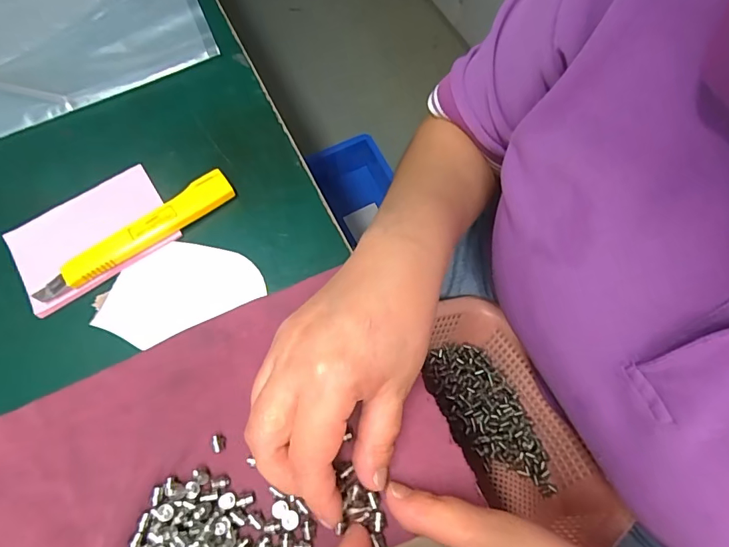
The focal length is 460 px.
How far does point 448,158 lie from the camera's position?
315mm

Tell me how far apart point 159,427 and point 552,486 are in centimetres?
34.2

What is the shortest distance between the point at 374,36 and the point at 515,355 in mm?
1643

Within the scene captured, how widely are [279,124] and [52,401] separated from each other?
223mm

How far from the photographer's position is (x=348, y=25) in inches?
64.91

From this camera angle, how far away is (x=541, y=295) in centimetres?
25.9

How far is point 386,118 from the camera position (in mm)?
2055

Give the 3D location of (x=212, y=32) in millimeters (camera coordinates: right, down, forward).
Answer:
(-119, -188, 358)

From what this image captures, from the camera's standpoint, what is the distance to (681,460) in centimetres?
20.8

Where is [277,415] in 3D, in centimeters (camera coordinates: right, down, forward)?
(-3.9, 6.4, 20.5)

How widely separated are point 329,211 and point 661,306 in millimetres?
192

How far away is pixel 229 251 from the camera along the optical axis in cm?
28.9

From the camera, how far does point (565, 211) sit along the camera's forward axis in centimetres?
23.8

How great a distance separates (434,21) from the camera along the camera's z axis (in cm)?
185.2

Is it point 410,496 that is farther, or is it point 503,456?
point 503,456

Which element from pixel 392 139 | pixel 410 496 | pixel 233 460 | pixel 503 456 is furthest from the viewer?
pixel 392 139

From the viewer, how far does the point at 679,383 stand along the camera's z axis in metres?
0.202

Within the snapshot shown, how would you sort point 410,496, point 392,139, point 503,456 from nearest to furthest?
point 410,496 < point 503,456 < point 392,139

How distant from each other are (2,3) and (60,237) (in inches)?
8.74

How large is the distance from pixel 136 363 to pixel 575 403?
9.99 inches

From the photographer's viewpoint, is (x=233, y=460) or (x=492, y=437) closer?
(x=233, y=460)

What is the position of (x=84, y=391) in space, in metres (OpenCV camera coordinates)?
(-0.159, 0.067, 0.259)

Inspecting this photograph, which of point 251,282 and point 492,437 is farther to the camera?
point 492,437
